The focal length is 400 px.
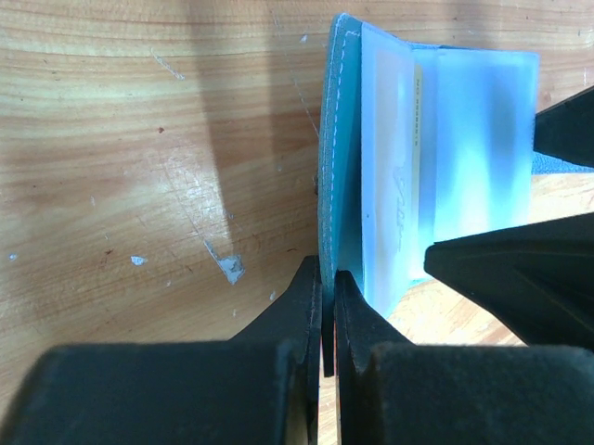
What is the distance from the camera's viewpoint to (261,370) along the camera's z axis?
37 millimetres

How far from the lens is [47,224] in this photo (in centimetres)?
10.7

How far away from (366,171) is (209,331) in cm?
7.3

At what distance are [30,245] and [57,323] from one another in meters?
0.02

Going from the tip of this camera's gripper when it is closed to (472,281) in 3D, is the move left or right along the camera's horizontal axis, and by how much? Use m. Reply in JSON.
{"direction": "right", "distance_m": 0.044}

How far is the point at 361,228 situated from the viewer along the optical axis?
0.374ft

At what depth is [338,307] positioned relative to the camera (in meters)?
0.10

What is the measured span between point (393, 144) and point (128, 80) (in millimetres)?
78

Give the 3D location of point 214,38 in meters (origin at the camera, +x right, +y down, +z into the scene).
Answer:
(-0.024, -0.054, 0.121)

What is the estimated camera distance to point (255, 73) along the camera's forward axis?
0.13 meters

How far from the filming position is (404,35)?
159mm

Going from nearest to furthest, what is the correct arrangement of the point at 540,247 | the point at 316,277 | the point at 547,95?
the point at 540,247
the point at 316,277
the point at 547,95

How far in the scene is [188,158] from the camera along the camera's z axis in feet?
0.40

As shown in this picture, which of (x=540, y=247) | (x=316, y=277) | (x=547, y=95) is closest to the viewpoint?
(x=540, y=247)

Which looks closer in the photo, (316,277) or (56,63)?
(56,63)

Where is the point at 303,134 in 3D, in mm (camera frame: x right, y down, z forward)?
(3, -31, 142)

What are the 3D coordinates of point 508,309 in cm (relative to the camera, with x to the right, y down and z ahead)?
(6.7, 2.7, 12.1)

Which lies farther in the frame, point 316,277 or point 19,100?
point 316,277

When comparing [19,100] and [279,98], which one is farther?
[279,98]

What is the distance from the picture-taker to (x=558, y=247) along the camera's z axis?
0.09 m

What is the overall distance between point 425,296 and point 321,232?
107 millimetres

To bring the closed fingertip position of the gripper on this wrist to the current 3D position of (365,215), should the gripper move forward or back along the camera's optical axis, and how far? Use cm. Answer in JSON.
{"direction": "back", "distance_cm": 3.6}

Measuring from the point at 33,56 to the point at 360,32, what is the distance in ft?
0.26

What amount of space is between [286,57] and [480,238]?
0.281 ft

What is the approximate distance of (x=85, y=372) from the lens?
0.04 m

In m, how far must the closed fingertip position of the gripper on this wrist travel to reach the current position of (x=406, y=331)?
0.06

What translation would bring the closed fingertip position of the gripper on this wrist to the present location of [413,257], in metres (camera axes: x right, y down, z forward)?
(0.034, -0.006, 0.008)
